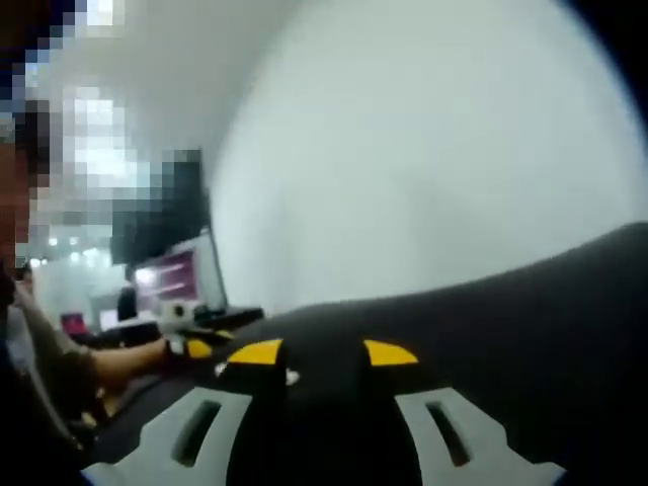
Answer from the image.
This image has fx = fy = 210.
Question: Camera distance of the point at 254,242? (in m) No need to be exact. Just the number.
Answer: 1.26

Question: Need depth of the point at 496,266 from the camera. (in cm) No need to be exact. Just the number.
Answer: 36

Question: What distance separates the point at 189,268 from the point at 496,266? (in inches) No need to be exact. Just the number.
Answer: 39

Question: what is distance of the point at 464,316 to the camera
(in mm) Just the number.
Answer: 251

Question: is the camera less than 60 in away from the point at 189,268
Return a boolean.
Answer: true

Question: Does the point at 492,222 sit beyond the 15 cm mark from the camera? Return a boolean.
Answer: true

